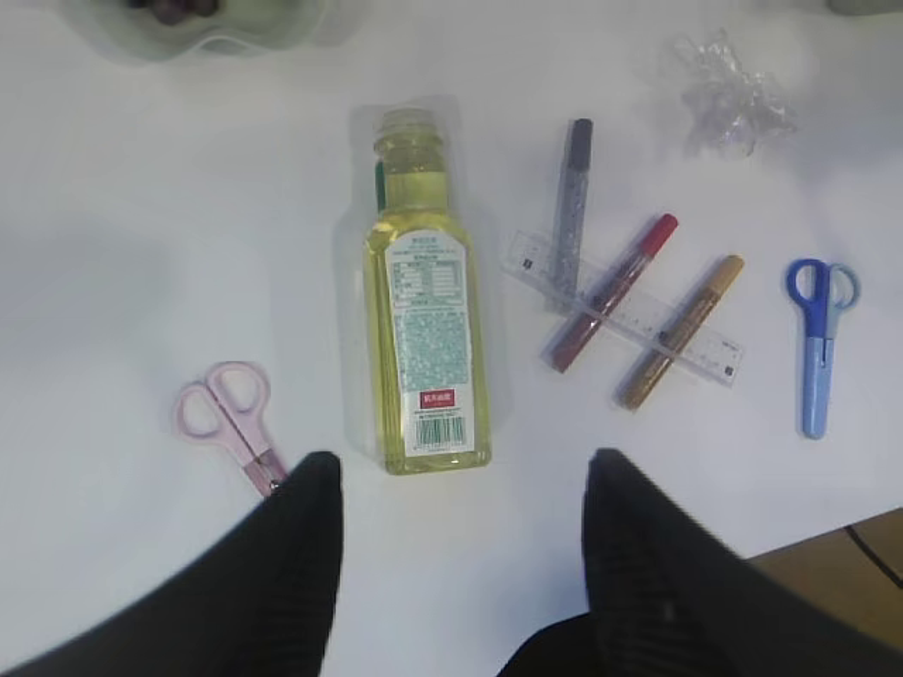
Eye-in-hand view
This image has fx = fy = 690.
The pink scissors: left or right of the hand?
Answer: Left, that's it.
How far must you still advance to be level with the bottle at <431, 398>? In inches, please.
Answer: Something like 9 in.
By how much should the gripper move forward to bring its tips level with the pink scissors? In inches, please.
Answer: Approx. 10 in.
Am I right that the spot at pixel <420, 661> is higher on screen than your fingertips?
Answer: No.
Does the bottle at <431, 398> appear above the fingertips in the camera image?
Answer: Yes.
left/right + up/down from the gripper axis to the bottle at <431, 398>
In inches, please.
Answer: Go 1 in left and 4 in down.
